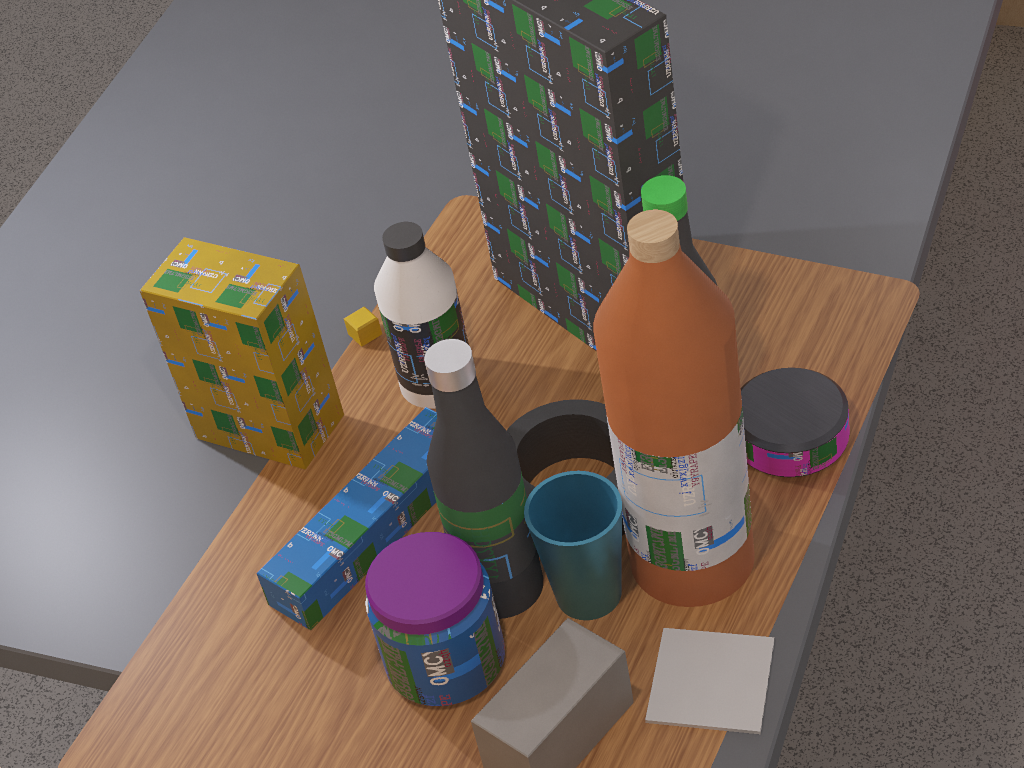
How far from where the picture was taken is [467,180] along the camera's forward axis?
1.691 metres

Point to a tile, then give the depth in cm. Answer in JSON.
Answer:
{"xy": [711, 680], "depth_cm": 128.1}

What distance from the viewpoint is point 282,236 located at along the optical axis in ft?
5.491

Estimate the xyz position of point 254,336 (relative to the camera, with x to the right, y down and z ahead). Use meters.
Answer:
(-0.184, -0.034, 1.376)

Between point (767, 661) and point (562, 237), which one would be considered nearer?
point (767, 661)

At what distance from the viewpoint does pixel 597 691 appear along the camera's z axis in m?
1.232

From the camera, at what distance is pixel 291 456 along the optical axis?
146.9 centimetres

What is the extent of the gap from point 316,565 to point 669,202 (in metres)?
0.355

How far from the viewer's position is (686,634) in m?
1.310

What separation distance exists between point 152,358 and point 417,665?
1.475 feet

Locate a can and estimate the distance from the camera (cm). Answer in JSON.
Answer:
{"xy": [794, 422], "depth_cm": 138.9}

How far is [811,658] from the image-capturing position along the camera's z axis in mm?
2055

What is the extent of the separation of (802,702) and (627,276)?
973 mm

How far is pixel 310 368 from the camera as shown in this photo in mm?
1444

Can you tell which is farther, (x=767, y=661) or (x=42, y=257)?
(x=42, y=257)

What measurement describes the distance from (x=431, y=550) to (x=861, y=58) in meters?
0.712

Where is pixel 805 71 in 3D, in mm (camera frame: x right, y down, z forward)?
(264, -281, 1731)

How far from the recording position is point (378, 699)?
4.308 ft

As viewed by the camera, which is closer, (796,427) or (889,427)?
(796,427)
